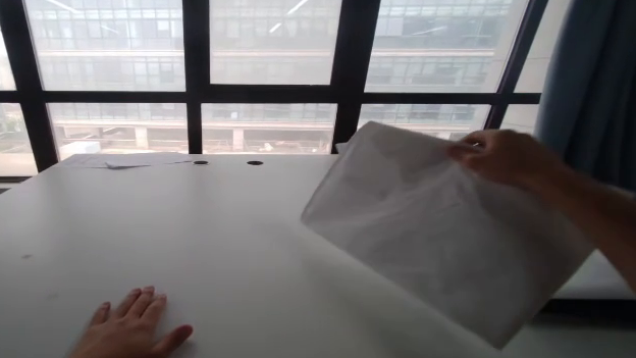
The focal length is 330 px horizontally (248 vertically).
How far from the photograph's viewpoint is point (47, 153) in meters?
1.533

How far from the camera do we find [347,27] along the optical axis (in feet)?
5.343

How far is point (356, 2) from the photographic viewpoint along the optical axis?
158.8cm

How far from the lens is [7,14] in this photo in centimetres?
113.2

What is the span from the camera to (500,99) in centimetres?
224.3

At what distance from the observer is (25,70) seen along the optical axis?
1243mm

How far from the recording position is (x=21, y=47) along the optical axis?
1.196 meters

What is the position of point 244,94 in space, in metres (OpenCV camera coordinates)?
(-0.373, -0.578, 1.607)

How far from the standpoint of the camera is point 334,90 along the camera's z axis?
5.750 ft

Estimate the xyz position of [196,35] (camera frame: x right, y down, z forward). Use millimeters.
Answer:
(-551, -894, 1377)

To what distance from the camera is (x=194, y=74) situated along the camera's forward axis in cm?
149.5

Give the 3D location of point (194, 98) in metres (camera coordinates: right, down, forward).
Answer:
(-0.626, -0.556, 1.555)
